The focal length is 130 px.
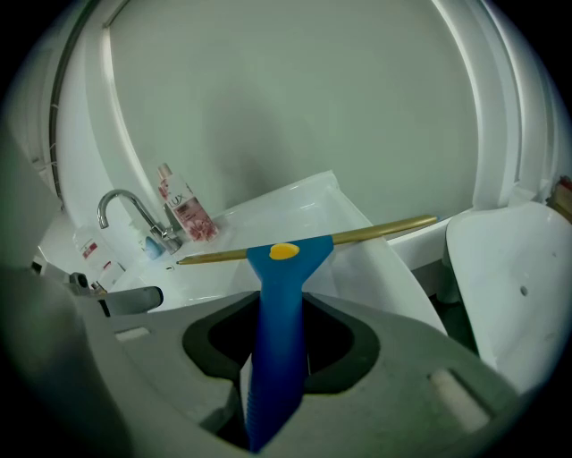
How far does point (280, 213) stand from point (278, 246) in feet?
0.637

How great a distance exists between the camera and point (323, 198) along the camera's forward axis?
0.275 metres

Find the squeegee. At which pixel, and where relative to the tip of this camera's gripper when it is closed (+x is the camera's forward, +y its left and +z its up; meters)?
(283, 269), offset (-0.002, -0.005, 0.020)

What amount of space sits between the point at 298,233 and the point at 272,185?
23.8 cm

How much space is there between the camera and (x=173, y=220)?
322 millimetres

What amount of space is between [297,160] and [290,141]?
0.188 feet

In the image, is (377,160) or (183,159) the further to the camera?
(183,159)

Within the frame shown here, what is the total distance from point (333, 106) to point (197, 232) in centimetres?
48.1

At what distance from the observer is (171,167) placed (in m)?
0.413

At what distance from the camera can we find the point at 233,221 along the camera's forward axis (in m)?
0.336

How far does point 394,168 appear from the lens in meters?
0.344

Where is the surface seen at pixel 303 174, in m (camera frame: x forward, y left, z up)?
(0.395, -0.053, 0.163)

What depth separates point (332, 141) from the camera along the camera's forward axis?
1.099ft

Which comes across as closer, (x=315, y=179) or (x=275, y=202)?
(x=315, y=179)

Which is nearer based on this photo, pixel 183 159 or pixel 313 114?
pixel 313 114

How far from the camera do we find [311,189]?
282 mm

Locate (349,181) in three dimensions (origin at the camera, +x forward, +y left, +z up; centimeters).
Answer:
(38.8, -19.7, 14.7)

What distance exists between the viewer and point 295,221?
0.911 feet
